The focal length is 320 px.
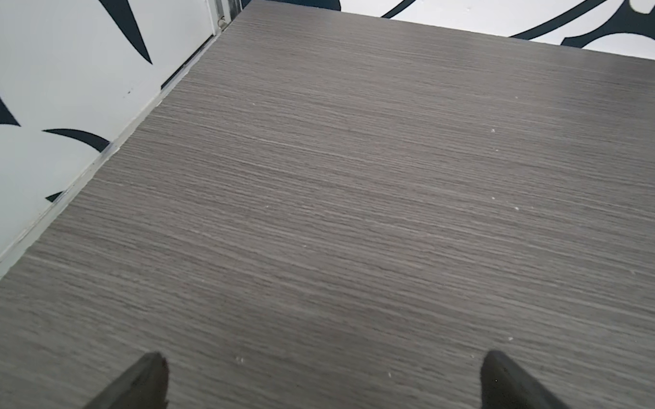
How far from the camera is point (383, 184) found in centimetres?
22.8

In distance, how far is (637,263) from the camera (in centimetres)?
19.9

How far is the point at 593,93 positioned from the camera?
31.2cm

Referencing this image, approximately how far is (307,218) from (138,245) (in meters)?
0.104

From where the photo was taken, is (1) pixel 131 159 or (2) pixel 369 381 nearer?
(2) pixel 369 381

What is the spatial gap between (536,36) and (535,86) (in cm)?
11.0

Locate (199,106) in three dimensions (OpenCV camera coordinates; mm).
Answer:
(-113, -81, 278)

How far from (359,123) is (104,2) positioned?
0.806 ft

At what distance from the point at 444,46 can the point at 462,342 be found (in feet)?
0.990

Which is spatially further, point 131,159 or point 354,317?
point 131,159

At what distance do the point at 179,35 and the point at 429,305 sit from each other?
0.375m

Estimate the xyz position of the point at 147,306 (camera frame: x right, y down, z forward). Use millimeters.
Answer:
(-95, 50, 170)

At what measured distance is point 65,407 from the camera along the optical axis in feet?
0.463

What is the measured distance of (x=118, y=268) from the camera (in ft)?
0.598

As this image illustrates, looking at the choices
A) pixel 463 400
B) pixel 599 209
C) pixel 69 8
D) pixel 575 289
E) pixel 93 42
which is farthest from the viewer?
pixel 93 42

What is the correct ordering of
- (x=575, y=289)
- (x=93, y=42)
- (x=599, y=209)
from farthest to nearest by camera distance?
(x=93, y=42) → (x=599, y=209) → (x=575, y=289)

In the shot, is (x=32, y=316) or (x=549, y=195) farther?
(x=549, y=195)

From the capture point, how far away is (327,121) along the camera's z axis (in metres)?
0.269

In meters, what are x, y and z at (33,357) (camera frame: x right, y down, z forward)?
(-0.143, 0.069, 0.153)

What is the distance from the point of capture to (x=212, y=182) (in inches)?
8.83

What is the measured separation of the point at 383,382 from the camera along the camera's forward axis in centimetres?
15.3

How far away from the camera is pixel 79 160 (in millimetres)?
278

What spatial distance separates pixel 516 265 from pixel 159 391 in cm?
18.8
